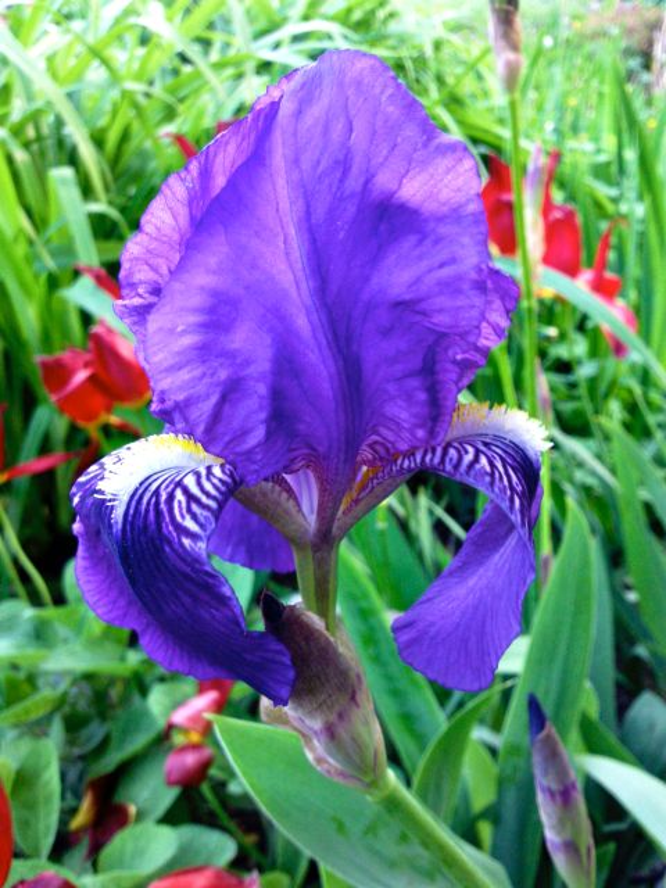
The true width of the brown bud sheath at (326, 698) is 19 millimetres.
Lengthwise, the purple iris flower at (312, 379) comes in at around 111 millimetres.
The estimate for the length of the brown bud sheath at (326, 698) is 39 millimetres.
